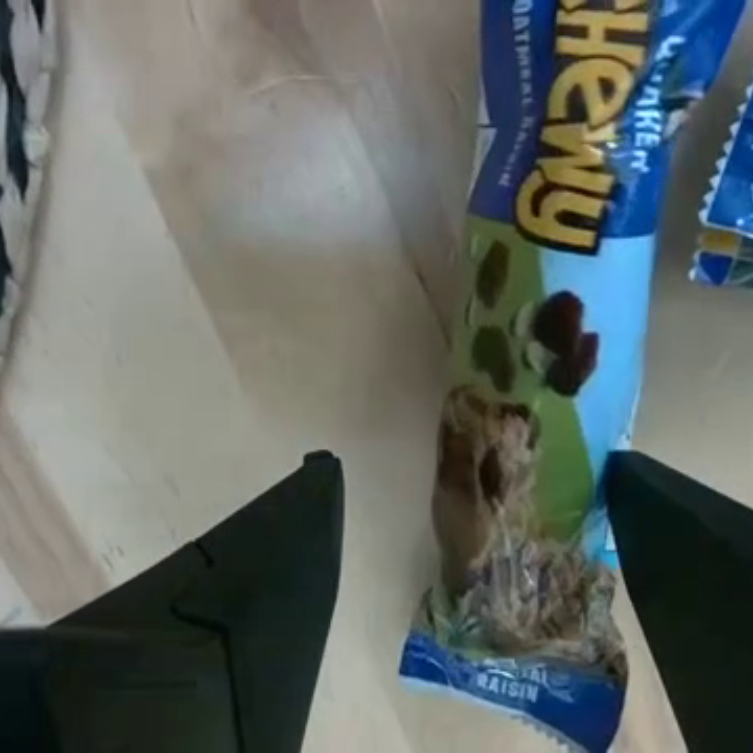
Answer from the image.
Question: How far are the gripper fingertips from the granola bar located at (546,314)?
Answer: Close to 34 millimeters.

